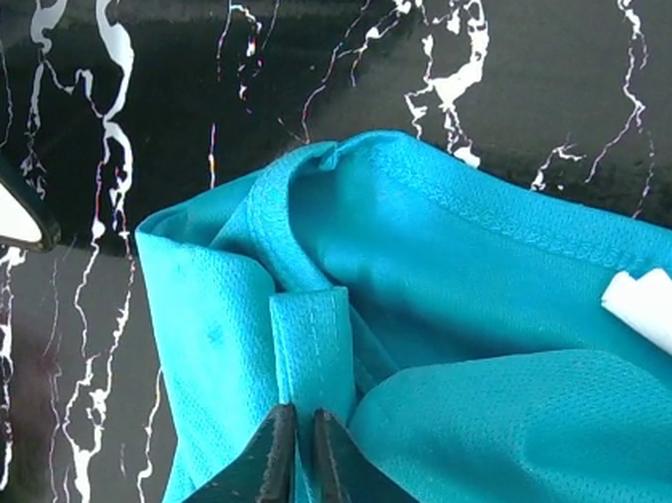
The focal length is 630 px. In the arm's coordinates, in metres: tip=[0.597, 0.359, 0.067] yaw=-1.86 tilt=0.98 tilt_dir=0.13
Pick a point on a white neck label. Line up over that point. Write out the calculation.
White neck label: pixel (663, 317)
Going straight down, the gripper lands at: (301, 424)
Gap right in the picture ≈ 0.074 m
Gap up in the picture ≈ 0.024 m
Picture right, in the arm's axes = (cos(yaw), sin(yaw)) = (cos(-1.86), sin(-1.86)) = (-0.285, -0.958)
Picture up, in the arm's axes = (-sin(yaw), cos(yaw)) = (0.958, -0.285)
Move = gap right * picture right + gap up * picture up = 0.074 * (-0.285, -0.958) + 0.024 * (0.958, -0.285) = (0.002, -0.078) m
New position = tip + move = (0.597, 0.359) + (0.002, -0.078) = (0.599, 0.281) m
Length of the move = sqrt(0.002^2 + (-0.078)^2) = 0.078 m
Lined up before moving (within 0.02 m)? 0.078 >= 0.02, so no
